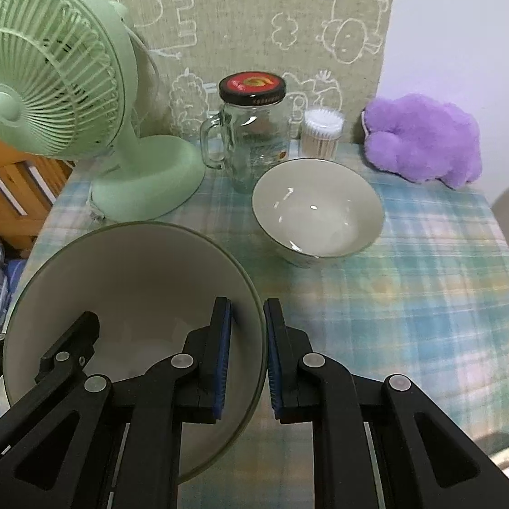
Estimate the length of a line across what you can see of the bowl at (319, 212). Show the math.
True size ≈ 11.8 cm
Edges: (289, 160), (346, 257)
Apparent size = √((346 - 289)² + (257 - 160)²) = 113 px
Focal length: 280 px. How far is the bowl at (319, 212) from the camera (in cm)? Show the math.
Distance from the camera = focal length · true size / apparent size = 280 · 11.8 / 113 = 29.2 cm
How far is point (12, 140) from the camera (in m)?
0.195
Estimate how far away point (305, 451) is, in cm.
18.4
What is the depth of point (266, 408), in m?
0.211
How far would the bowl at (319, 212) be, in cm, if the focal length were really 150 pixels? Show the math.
Distance from the camera = focal length · true size / apparent size = 150 · 11.8 / 113 = 15.7 cm
